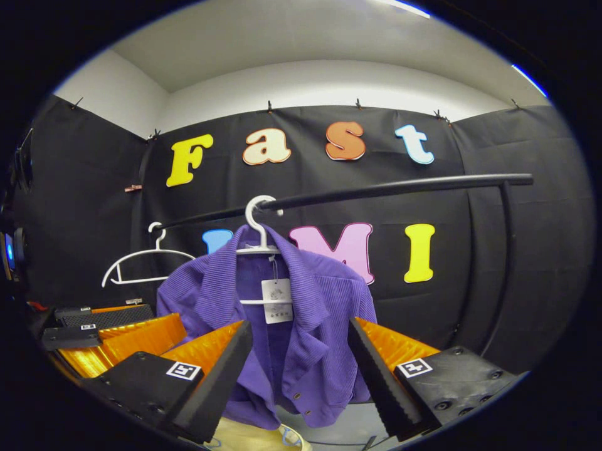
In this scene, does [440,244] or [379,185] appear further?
[440,244]

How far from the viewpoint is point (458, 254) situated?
2.441 feet

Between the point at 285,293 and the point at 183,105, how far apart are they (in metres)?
1.929

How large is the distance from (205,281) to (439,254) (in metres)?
0.919

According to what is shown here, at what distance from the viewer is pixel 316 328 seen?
246 mm

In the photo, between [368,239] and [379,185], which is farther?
[368,239]

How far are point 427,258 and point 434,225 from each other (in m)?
0.170

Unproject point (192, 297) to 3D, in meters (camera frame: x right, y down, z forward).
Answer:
(-0.155, 0.117, 0.239)

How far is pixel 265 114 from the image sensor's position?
33.69 inches

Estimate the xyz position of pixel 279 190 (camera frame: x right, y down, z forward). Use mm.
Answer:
(-88, -164, 802)

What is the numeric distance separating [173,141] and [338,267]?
1.095 metres

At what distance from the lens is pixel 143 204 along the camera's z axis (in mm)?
779

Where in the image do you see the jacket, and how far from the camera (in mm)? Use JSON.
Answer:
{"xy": [283, 338], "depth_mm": 277}

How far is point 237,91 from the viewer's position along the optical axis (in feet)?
3.997

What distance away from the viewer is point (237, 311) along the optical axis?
0.238 metres

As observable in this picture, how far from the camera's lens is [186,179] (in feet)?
2.624

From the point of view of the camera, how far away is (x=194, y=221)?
1.159 ft
